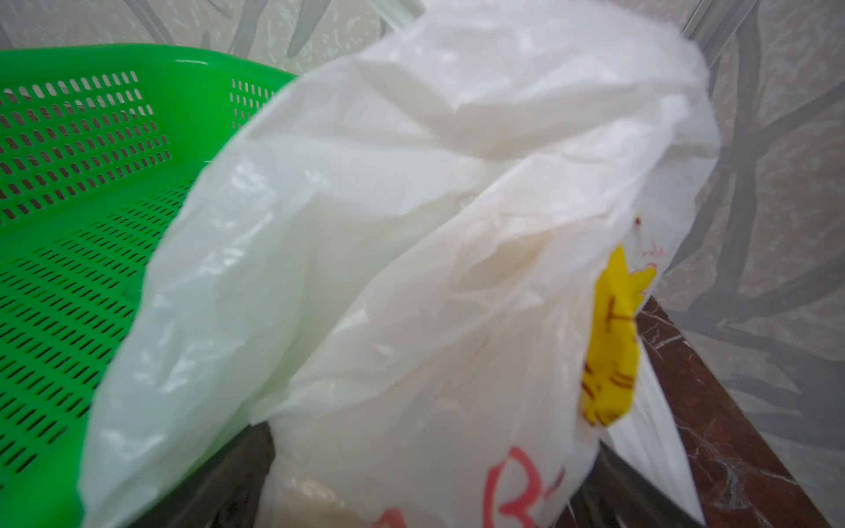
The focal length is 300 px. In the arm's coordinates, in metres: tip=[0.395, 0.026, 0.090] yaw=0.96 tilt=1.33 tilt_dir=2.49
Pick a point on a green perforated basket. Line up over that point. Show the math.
Green perforated basket: at (68, 183)
Where the gripper would land: (387, 505)
Error right in the picture ~ -0.262 m
Error up in the picture ~ 0.170 m
Picture right, in the arm's axes = (cos(yaw), sin(yaw)) = (cos(0.96), sin(0.96)) = (0.574, 0.819)
Picture up, in the arm's axes = (-sin(yaw), cos(yaw)) = (-0.819, 0.574)
Move = error right * picture right + error up * picture up = -0.262 * (0.574, 0.819) + 0.170 * (-0.819, 0.574) = (-0.290, -0.117) m
Target = tip + move = (0.395, 0.026) + (-0.290, -0.117) = (0.105, -0.091) m
Distance to move = sqrt((-0.290)**2 + (-0.117)**2) = 0.313 m
Lined up to begin with (within 0.02 m)? 0.313 >= 0.02, so no
